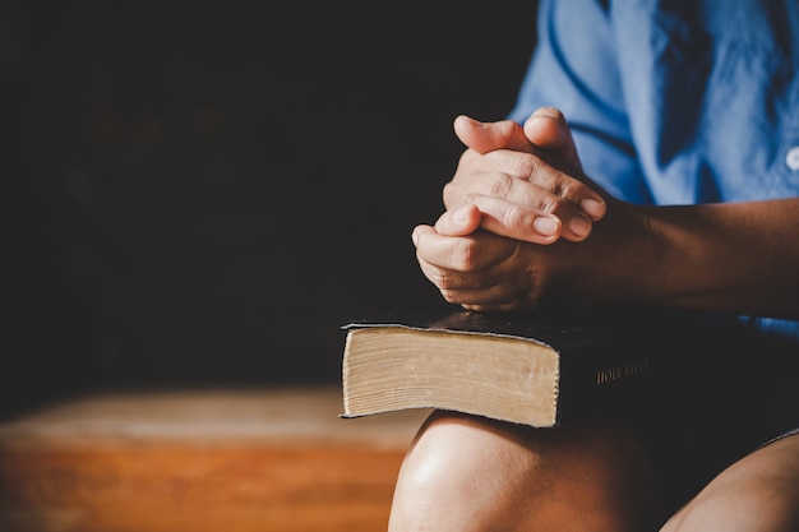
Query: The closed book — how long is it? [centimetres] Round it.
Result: 19 cm
